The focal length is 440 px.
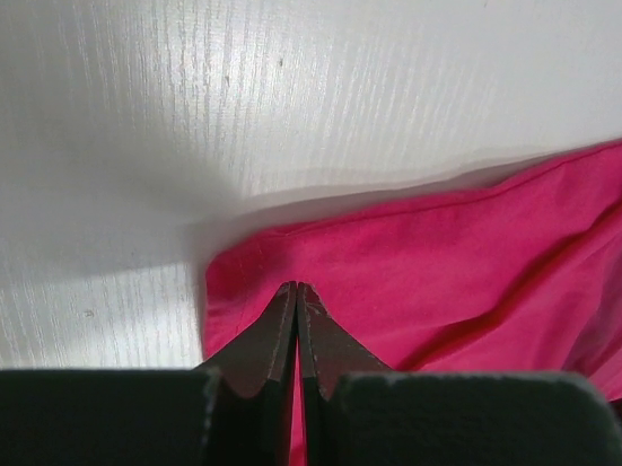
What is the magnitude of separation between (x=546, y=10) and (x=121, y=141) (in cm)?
14.8

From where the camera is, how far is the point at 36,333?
0.124 metres

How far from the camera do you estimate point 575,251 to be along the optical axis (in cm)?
23.3

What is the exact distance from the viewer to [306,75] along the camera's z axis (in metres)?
0.124

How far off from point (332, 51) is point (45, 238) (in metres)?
0.094

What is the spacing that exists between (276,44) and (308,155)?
3.5 centimetres

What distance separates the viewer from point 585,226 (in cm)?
23.3

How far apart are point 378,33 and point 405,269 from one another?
3.68 inches

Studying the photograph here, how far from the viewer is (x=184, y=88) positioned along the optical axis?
0.110 m

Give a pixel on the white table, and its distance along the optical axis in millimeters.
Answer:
(276, 73), 119 millimeters

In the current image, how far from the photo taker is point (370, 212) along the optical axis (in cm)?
16.1

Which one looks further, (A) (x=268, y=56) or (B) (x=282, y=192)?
(B) (x=282, y=192)

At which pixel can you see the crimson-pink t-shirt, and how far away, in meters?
(467, 265), 0.201 meters

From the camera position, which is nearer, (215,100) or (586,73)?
(215,100)

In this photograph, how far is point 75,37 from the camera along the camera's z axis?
93 mm

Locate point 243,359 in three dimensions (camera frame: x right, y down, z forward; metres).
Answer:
(-0.013, 0.023, 0.078)

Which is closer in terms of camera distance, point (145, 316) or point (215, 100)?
point (215, 100)

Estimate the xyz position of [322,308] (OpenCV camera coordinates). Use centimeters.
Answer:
(0.2, 2.0, 11.1)

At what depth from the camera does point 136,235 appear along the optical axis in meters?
0.124
